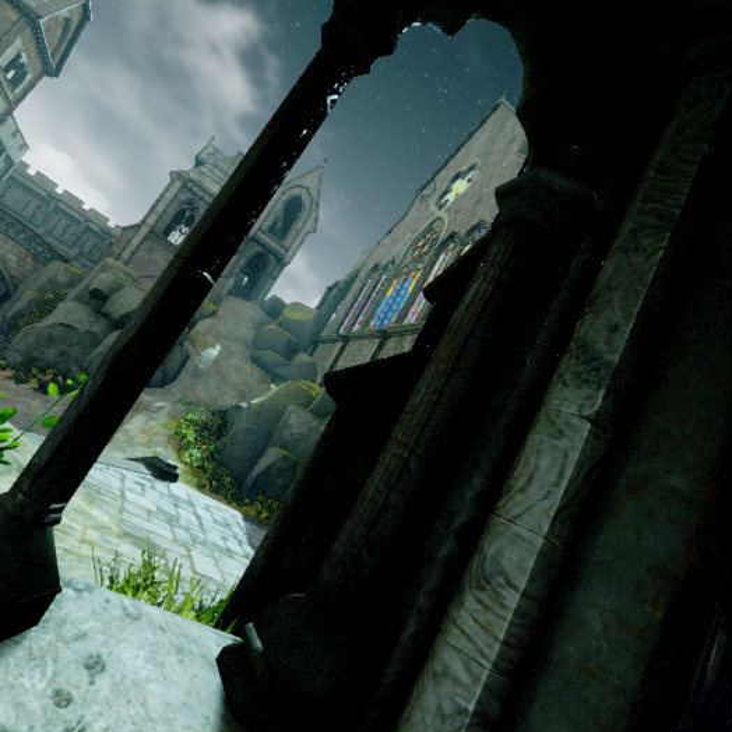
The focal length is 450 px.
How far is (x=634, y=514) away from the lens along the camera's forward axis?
3.80ft

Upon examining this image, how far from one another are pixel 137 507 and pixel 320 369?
22.8 meters

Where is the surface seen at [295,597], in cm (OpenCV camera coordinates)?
(-25, 81, 155)

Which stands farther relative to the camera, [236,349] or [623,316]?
[236,349]

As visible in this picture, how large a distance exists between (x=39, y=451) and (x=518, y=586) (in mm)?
1282

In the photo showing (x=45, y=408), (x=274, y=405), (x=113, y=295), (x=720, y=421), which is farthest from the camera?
(x=113, y=295)

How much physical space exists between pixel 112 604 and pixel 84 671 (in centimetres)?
39

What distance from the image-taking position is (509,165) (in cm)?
2594

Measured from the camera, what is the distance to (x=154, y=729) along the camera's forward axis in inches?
40.7

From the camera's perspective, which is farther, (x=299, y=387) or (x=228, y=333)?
(x=228, y=333)

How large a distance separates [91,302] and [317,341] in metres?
15.6

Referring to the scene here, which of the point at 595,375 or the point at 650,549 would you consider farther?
the point at 595,375

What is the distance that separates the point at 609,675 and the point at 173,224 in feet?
156

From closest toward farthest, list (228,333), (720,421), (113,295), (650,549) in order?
(650,549) < (720,421) < (113,295) < (228,333)

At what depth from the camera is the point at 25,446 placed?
7028 mm

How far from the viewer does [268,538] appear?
232 cm

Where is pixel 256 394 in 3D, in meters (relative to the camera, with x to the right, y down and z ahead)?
(-5.43, 1.38, 21.50)

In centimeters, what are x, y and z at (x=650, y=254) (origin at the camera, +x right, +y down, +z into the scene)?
(85, -34, 141)

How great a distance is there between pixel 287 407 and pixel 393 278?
47.5 ft

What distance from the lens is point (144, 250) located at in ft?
114

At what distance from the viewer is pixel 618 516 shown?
3.89 feet

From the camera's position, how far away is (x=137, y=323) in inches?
47.5

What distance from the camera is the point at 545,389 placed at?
1.57 metres
